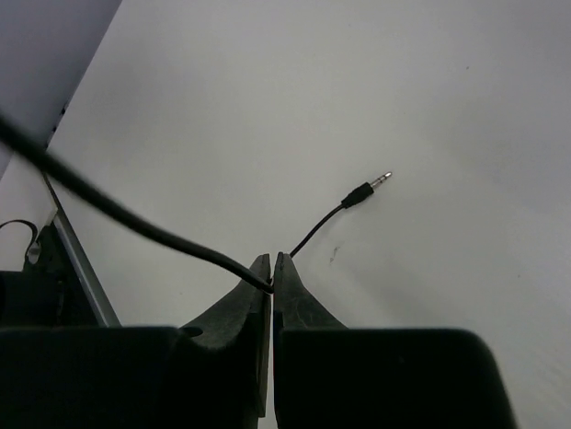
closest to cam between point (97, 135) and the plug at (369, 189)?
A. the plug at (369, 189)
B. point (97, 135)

A

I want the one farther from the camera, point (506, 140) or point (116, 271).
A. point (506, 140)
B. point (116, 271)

B

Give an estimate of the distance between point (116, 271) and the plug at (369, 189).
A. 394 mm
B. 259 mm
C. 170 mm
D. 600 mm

B

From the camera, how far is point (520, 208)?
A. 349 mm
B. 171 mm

B

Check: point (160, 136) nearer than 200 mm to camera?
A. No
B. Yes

A

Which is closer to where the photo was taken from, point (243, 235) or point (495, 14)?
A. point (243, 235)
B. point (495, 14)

B

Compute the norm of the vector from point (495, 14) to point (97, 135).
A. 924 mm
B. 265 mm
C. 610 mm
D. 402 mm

D

